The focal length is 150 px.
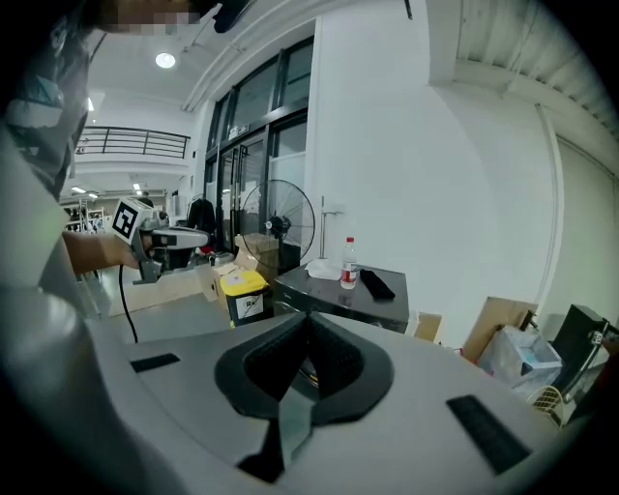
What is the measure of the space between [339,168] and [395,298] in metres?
1.086

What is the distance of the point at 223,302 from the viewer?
1.504 metres

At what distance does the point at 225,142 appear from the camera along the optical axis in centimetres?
261.2

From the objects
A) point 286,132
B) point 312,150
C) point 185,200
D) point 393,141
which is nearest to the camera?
point 393,141

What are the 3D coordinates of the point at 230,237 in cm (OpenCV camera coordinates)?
(-164.6, -14.3, 286.2)

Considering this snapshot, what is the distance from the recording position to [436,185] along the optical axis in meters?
0.801

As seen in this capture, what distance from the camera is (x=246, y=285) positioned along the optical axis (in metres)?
1.180

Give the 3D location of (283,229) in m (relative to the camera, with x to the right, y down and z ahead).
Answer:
(-0.228, -0.131, 1.301)

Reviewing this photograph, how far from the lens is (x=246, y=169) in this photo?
2.428 metres

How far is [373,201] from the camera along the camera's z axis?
107.0cm

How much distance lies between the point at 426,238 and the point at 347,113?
123.9 centimetres

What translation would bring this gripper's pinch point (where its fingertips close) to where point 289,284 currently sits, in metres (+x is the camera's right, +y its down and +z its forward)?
(-0.081, 0.129, 0.534)

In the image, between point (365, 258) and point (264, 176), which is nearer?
point (365, 258)

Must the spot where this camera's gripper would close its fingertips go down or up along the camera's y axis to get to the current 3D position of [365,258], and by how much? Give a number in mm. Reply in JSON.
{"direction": "down", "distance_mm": 67}

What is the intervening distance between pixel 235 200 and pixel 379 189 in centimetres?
258.5

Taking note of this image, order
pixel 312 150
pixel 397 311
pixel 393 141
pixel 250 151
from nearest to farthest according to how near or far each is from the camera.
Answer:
pixel 397 311 → pixel 393 141 → pixel 312 150 → pixel 250 151

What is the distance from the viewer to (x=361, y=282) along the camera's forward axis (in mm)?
681

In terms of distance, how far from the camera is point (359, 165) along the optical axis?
108.1 centimetres

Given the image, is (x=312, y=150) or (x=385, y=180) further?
(x=312, y=150)

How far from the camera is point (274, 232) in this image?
1302 mm

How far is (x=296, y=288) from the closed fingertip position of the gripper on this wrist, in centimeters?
52.2

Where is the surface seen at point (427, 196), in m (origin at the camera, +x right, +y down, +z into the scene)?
(0.835, -0.337, 0.854)

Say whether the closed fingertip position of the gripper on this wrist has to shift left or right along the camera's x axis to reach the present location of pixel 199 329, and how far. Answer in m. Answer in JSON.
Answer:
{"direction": "left", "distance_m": 1.147}

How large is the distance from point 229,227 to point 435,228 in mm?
3373

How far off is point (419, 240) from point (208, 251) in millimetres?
3706

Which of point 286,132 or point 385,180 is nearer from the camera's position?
point 385,180

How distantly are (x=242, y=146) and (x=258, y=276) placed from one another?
8.187ft
